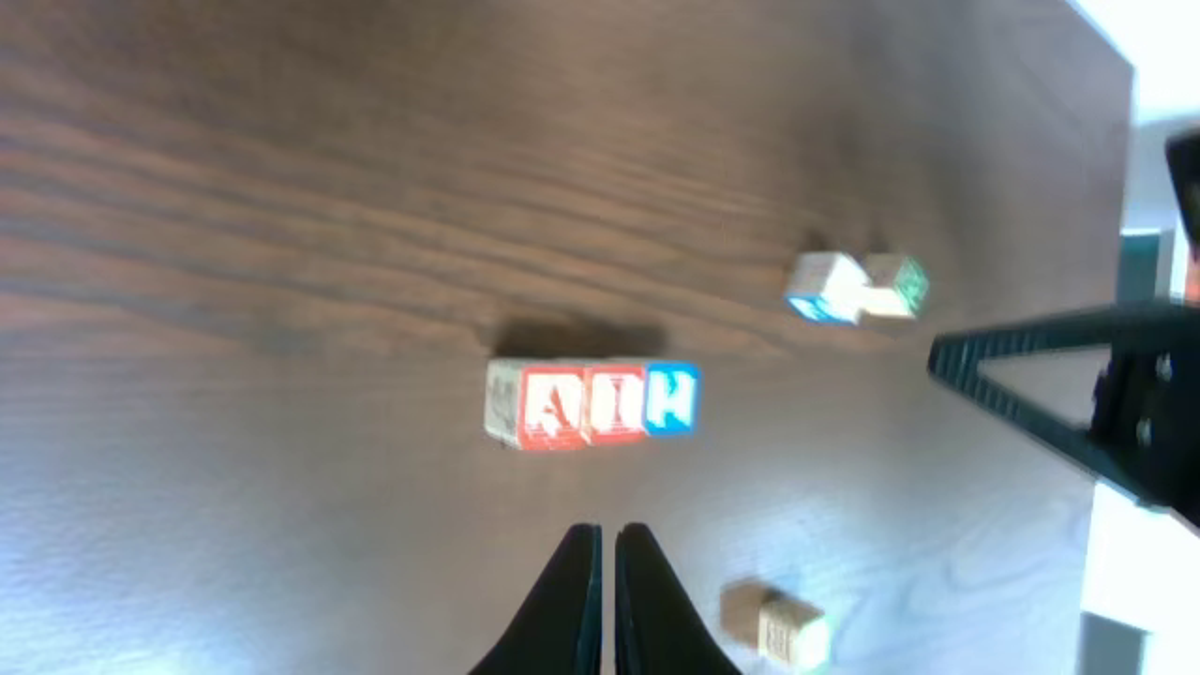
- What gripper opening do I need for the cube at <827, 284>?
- 1.6 in.
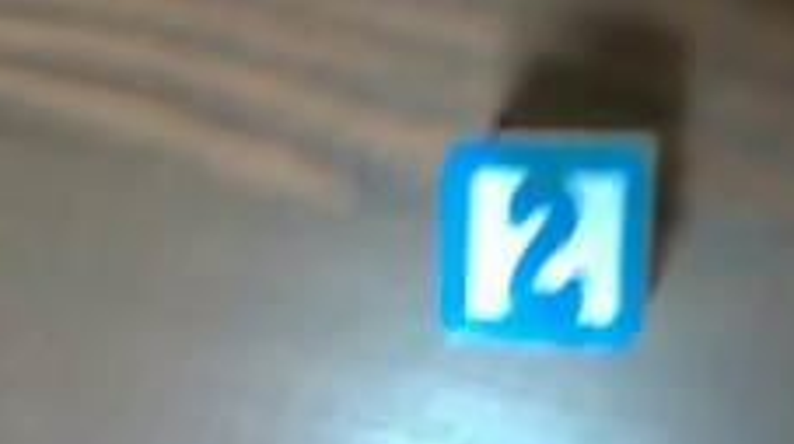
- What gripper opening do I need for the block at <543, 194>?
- 1.2 in.
